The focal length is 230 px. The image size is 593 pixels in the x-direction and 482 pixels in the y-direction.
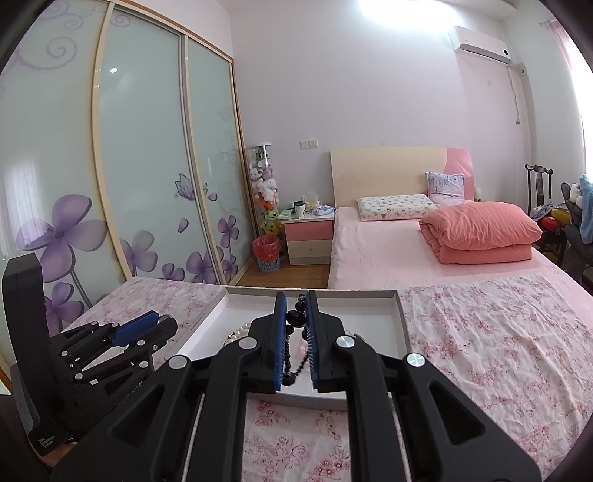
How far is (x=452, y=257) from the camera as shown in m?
0.957

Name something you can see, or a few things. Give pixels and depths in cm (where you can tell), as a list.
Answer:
- tray (402, 314): 29.9 cm
- dark bead strand (297, 319)

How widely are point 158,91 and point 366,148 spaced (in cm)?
179.3

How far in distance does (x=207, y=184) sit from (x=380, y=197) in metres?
1.464

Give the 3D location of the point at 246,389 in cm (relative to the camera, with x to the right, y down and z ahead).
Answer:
(-1.7, 5.0, 6.4)

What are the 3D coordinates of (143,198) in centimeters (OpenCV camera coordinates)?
(-84.0, -23.5, 104.8)

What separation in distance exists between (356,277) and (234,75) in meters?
2.341

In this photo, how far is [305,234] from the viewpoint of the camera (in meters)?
2.033

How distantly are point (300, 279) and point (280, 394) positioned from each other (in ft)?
5.680

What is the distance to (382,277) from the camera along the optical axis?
0.994 metres

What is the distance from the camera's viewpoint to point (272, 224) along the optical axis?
86.47 inches

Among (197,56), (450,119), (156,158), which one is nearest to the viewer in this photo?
(156,158)

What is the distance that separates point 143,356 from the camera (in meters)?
0.121

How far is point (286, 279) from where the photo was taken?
1961mm

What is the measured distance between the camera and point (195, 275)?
1.491 metres

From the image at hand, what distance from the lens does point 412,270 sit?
1.005 meters

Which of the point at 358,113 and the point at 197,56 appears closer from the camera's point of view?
the point at 197,56
